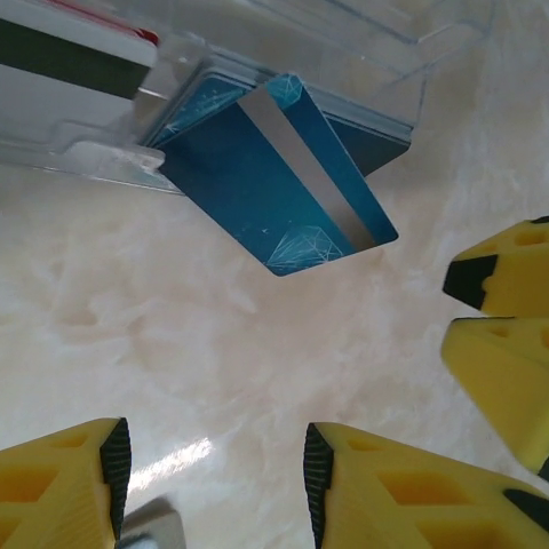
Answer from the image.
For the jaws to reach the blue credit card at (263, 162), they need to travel 14 mm to the right, 42 mm up and 74 mm forward.
